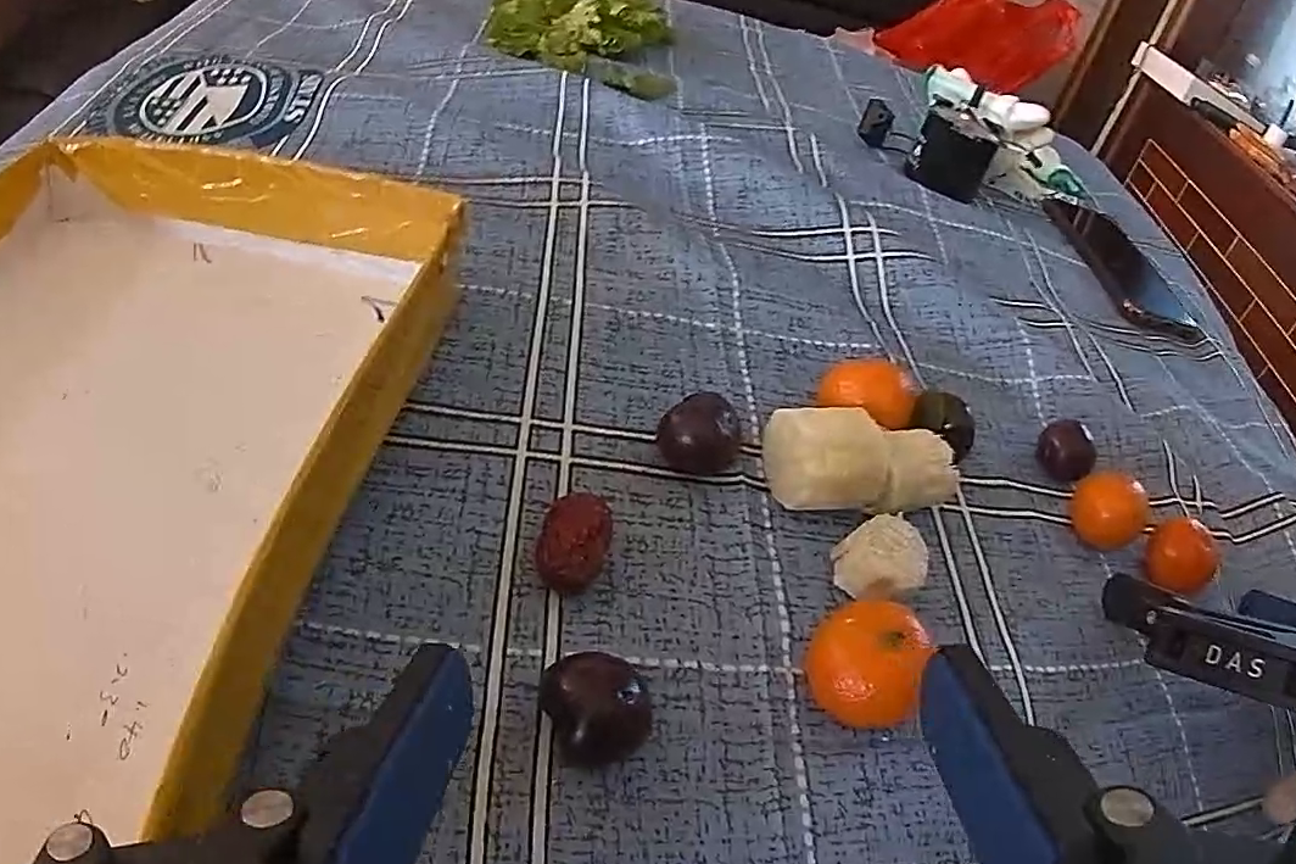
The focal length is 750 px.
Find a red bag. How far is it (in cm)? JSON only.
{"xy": [982, 20], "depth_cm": 104.4}
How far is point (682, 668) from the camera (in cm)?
20.5
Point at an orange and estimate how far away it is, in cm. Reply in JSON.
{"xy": [866, 662], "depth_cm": 19.2}
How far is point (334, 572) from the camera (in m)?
0.19
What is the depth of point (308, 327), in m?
0.25
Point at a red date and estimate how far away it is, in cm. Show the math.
Pixel: (574, 540)
Edges: (556, 592), (593, 494)
Size in pixels = sqrt((593 - 556)**2 + (592 - 494)**2) = 105 px
True size ~ 3.1 cm
Distance = focal length * true size / size in pixels = 750 * 3.1 / 105 = 22.1 cm
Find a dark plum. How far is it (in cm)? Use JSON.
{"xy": [595, 708], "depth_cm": 17.0}
